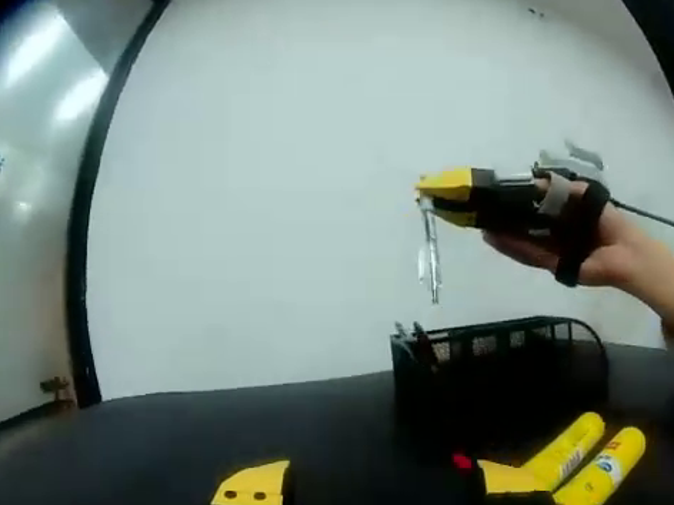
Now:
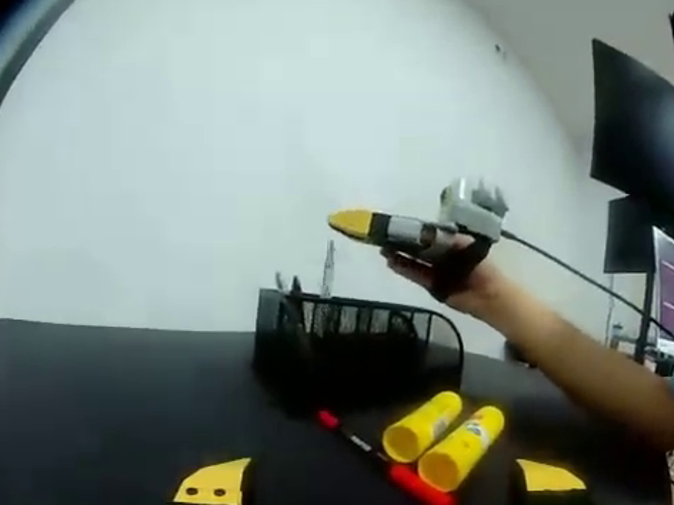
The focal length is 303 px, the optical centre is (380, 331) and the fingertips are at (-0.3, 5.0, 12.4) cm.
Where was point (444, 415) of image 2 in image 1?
[580, 446]
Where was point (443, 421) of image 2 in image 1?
[578, 454]
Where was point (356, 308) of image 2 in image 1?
[492, 336]
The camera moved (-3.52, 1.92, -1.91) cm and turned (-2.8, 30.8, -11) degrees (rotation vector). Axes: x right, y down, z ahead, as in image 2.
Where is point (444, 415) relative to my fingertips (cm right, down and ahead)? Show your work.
Match in image 1: (580, 446)
Lens distortion: too large to triangulate
Depth ≈ 23.7 cm
Right of the camera ≈ 5.2 cm
Down from the camera ≈ 6.9 cm
Offset = (right, down, depth) - fingertips = (5.2, 6.9, 23.7) - (-0.3, 5.0, 12.4) = (5.5, 1.9, 11.3) cm
Between the fingers? no
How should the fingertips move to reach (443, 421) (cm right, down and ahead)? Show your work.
Match in image 1: (578, 454)
Lens distortion: too large to triangulate
Depth ≈ 23.0 cm
Right of the camera ≈ 5.0 cm
Down from the camera ≈ 7.2 cm
Offset = (right, down, depth) - fingertips = (5.0, 7.2, 23.0) - (-0.3, 5.0, 12.4) = (5.3, 2.2, 10.6) cm
Between the fingers? no
